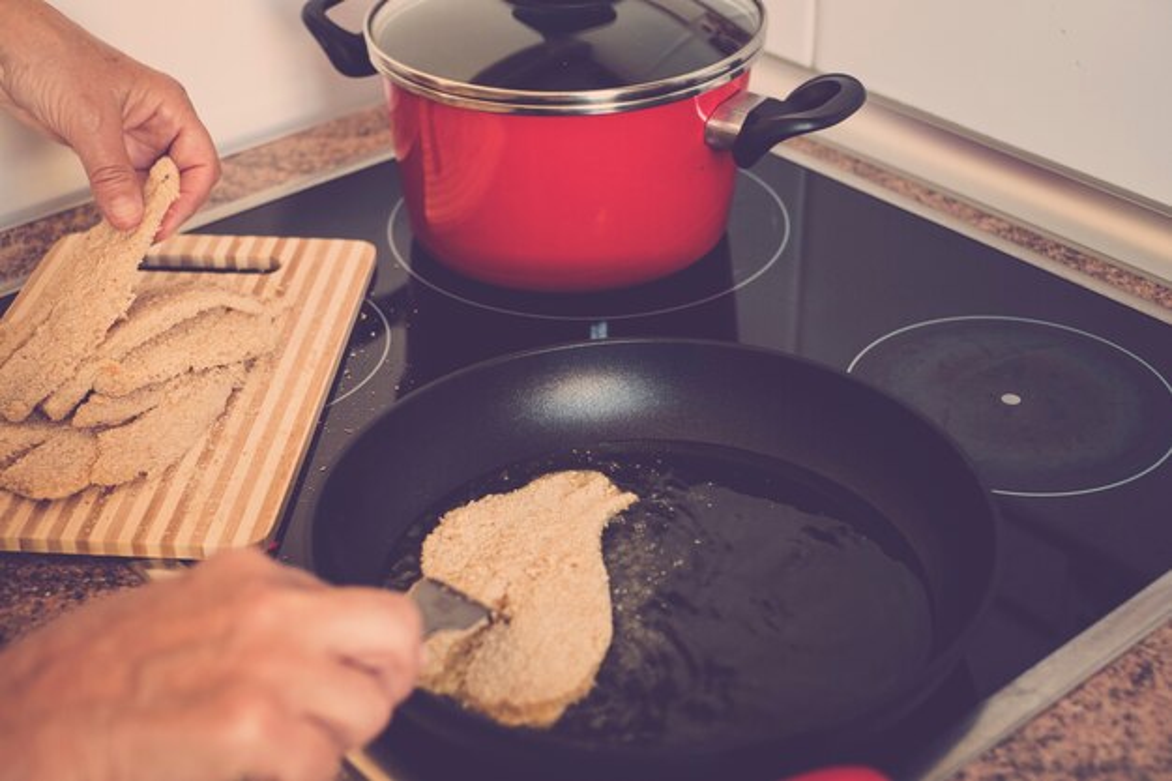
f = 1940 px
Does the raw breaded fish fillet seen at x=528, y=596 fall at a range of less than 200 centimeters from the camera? yes
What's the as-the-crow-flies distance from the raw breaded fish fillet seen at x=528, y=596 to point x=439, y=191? I'd say 26.9 centimeters.
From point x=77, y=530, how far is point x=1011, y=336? ~48.2 centimeters
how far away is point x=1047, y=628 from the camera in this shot Approximately 82.3 centimeters.
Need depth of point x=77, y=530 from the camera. It's roughly 88.5 centimeters from the lens.
